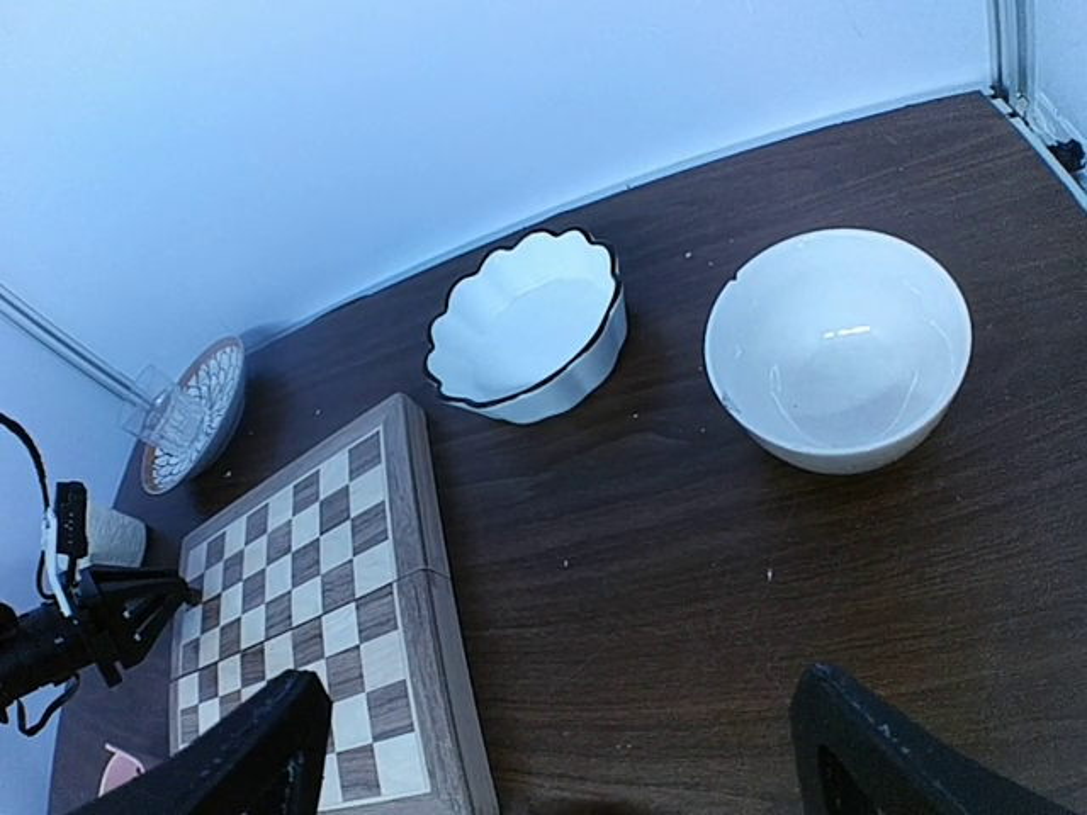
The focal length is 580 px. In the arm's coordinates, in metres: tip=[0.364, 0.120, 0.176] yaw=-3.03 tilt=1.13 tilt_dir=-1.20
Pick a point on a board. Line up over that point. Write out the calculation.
Board: pixel (318, 573)
Where the gripper would land: (745, 737)
Error right in the picture ~ -0.249 m
Error up in the picture ~ 0.108 m
Picture right, in the arm's axes = (cos(yaw), sin(yaw)) = (cos(-3.03), sin(-3.03)) = (-0.994, -0.111)
Picture up, in the arm's axes = (-sin(yaw), cos(yaw)) = (0.111, -0.994)
Move = error right * picture right + error up * picture up = -0.249 * (-0.994, -0.111) + 0.108 * (0.111, -0.994) = (0.259, -0.080) m
Target = tip + move = (0.364, 0.120) + (0.259, -0.080) = (0.623, 0.040) m
Distance to move = sqrt(0.259**2 + (-0.080)**2) = 0.271 m
Lined up already (within 0.02 m)? 0.271 >= 0.02, so no
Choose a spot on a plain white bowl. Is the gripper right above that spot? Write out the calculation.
Plain white bowl: pixel (839, 330)
Where the gripper would land: (745, 737)
Error right in the picture ~ 0.085 m
Error up in the picture ~ 0.171 m
Picture right, in the arm's axes = (cos(yaw), sin(yaw)) = (cos(-3.03), sin(-3.03)) = (-0.994, -0.111)
Picture up, in the arm's axes = (-sin(yaw), cos(yaw)) = (0.111, -0.994)
Move = error right * picture right + error up * picture up = 0.085 * (-0.994, -0.111) + 0.171 * (0.111, -0.994) = (-0.066, -0.179) m
Target = tip + move = (0.364, 0.120) + (-0.066, -0.179) = (0.298, -0.059) m
Distance to move = sqrt((-0.066)**2 + (-0.179)**2) = 0.191 m
Lined up (within 0.02 m)? 0.191 >= 0.02, so no
